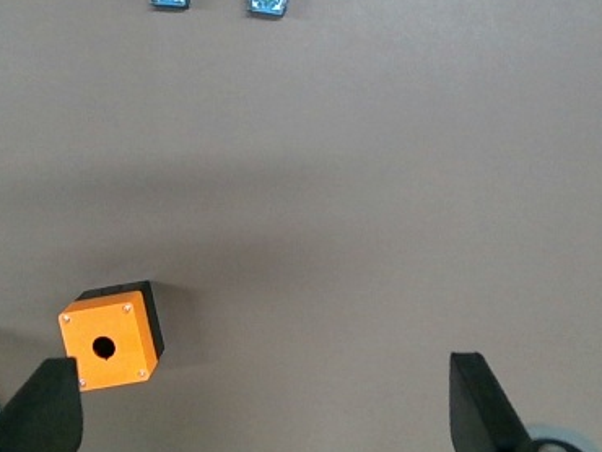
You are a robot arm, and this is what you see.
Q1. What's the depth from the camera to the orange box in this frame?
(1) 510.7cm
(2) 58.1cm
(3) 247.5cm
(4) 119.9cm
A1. 2

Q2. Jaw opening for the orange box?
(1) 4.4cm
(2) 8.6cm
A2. 2

